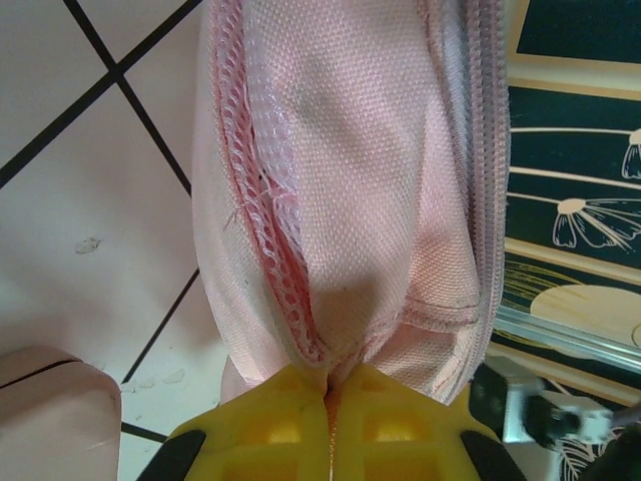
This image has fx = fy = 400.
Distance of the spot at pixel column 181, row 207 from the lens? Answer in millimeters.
181 millimetres.
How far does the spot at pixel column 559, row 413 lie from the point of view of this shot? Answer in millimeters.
221 millimetres.
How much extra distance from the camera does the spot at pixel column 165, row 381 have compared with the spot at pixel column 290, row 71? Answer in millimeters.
114 millimetres.
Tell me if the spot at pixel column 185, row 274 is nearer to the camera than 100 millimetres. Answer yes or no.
No.
